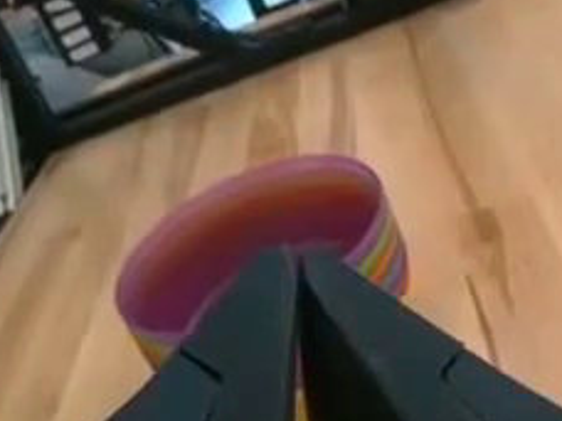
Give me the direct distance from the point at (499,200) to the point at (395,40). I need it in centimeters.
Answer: 29.7 cm
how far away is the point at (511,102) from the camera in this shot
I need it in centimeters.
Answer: 51.0 cm
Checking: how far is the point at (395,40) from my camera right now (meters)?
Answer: 0.687 m
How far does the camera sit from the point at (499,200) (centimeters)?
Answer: 42.5 cm
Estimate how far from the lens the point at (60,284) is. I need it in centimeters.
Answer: 54.3 cm
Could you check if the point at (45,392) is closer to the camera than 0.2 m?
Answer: No
